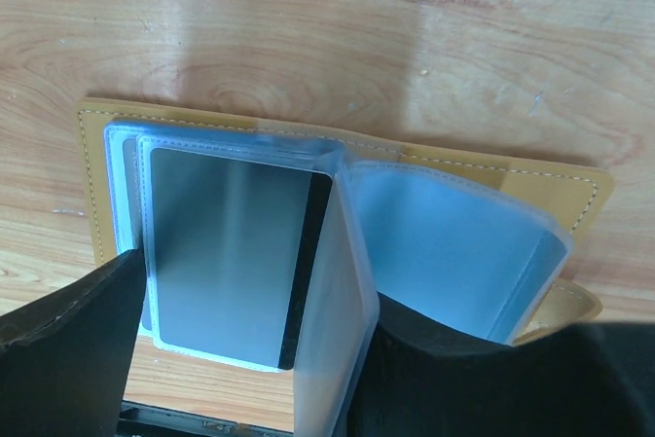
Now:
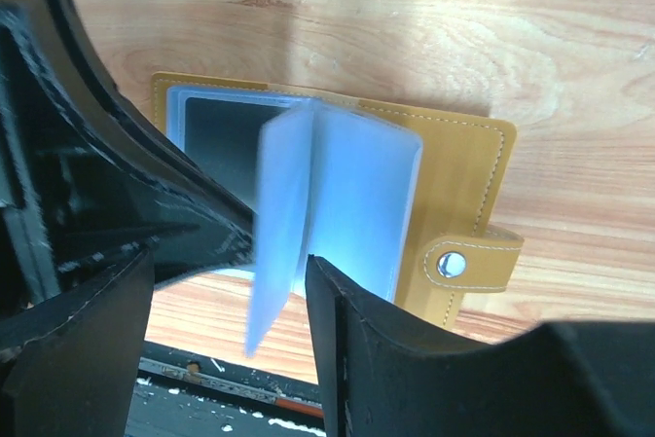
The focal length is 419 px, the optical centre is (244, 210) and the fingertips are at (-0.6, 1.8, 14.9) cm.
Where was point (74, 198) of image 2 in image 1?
out of view
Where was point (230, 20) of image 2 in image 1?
[370, 25]
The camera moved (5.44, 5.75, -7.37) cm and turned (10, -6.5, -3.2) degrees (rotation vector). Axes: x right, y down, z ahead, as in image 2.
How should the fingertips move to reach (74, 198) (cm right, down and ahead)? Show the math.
In image 1: out of view, so can't triangulate
Depth ≈ 12.9 cm
Right of the camera = (x − centre x) × depth / focal length = (74 − 244) × 12.9 / 419 = -5.2 cm
Down from the camera = (y − centre y) × depth / focal length = (198 − 210) × 12.9 / 419 = -0.4 cm
Offset = (right, down, depth) − fingertips = (-5.2, -0.4, 12.9) − (-0.6, 1.8, 14.9) = (-4.6, -2.2, -2.0) cm
Between the fingers? no
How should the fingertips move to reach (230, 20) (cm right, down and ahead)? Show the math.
In image 1: (370, 25)
Lens distortion: small
With the camera's turn undone = (370, 25) rotated by (-10, 6.5, 3.2) degrees = (423, 110)
Disparity in x = 423 − 230 = 193 px
Pixels from centre = 423 − 244 = 179 px
Depth = (focal length × move right − pixels from centre × move ahead) / disparity = (419 × 5.44 − 179 × (-7.37)) / 193 = (2279.36 − (-1319.23)) / 193 = 3598.59 / 193 = 18.6 cm
Right of the camera = (x − centre x) × depth / focal length = (230 − 244) × 18.6 / 419 = -0.6 cm
Down from the camera = (y − centre y) × depth / focal length = (20 − 210) × 18.6 / 419 = -8.4 cm
Offset = (right, down, depth) − fingertips = (-0.6, -8.4, 18.6) − (-0.6, 1.8, 14.9) = (0.0, -10.2, 3.7) cm
Between the fingers? no
